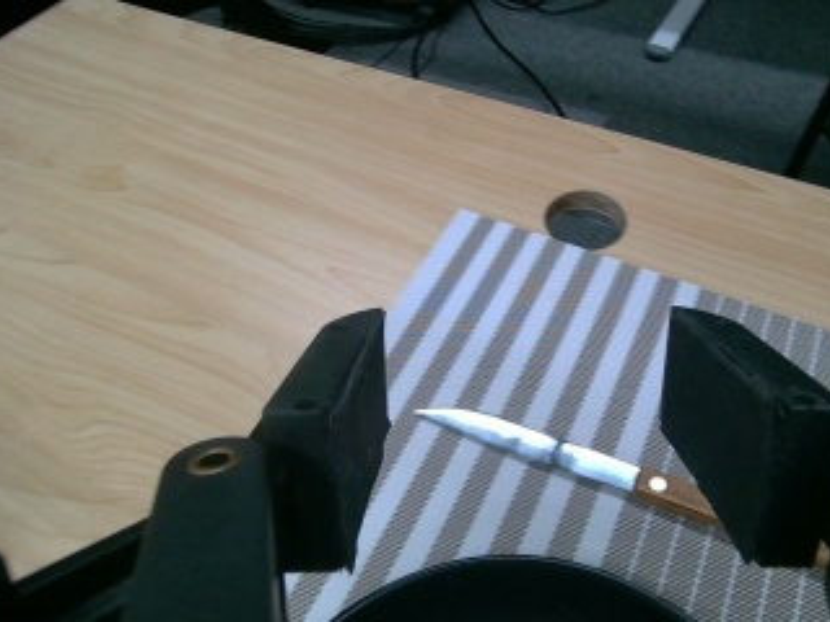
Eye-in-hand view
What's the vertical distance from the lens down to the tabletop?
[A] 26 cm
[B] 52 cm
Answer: A
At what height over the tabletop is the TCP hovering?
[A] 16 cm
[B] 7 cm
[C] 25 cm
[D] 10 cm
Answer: A
